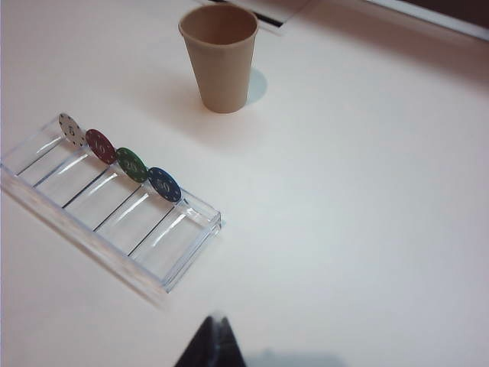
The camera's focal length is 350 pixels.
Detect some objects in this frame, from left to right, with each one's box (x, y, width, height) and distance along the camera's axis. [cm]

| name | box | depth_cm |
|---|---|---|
| clear plastic chip tray | [2, 118, 219, 182] | 30.3 |
| white poker chip | [59, 113, 27, 34] | 34.7 |
| red poker chip | [86, 129, 30, 35] | 33.1 |
| green poker chip | [116, 148, 31, 35] | 31.9 |
| blue poker chip | [147, 167, 34, 36] | 30.8 |
| brown paper cup | [179, 4, 78, 109] | 37.8 |

